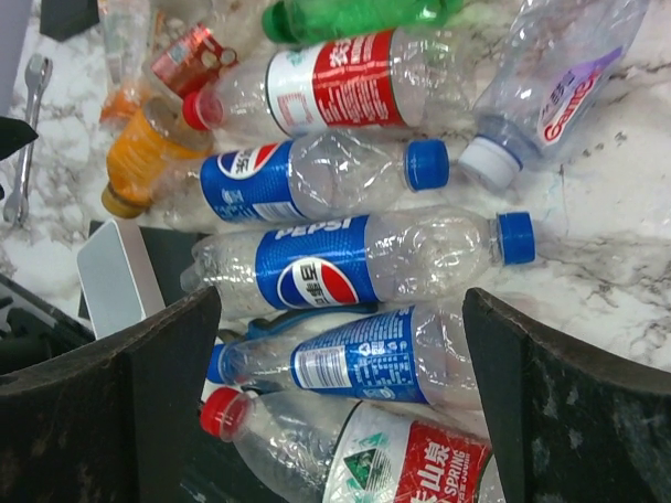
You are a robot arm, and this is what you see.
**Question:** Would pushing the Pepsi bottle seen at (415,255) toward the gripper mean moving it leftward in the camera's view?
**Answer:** yes

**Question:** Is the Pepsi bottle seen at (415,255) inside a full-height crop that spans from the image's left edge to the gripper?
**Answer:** no

